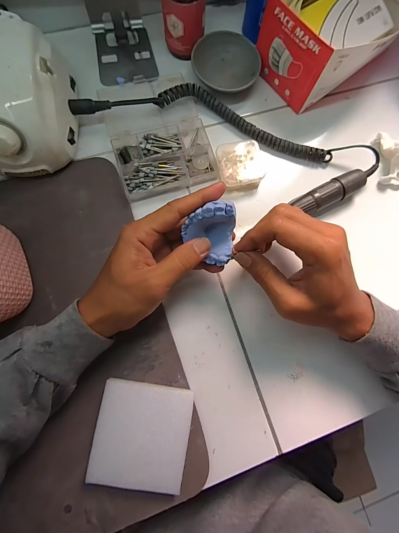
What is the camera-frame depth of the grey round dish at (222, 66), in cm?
33.8
